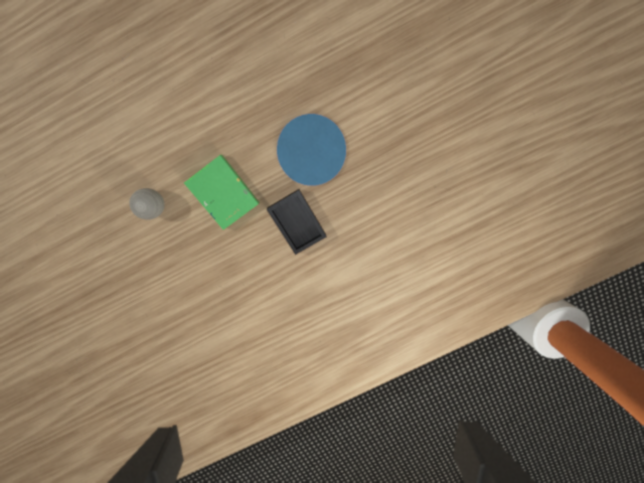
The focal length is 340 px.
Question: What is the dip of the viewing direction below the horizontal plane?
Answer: About 73 degrees.

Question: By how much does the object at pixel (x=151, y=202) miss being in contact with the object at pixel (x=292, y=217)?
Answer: About 13 centimetres.

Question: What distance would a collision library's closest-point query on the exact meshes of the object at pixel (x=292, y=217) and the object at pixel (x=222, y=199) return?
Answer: About 1 centimetre.

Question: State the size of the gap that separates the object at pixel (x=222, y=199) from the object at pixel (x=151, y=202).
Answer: About 3 centimetres.

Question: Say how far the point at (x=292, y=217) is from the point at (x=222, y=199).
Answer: About 9 centimetres.

